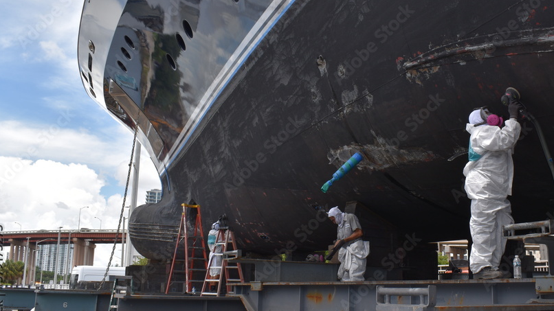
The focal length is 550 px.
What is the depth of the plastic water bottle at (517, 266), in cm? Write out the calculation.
Opposite edges: (516, 255), (517, 279)
Physical size ≈ 17.8 cm
Size in pixels = √((517 - 516)² + (279 - 255)²) = 24 px
Distance = focal length · physical size / size in pixels = 550 · 17.8 / 24 = 407.9 cm
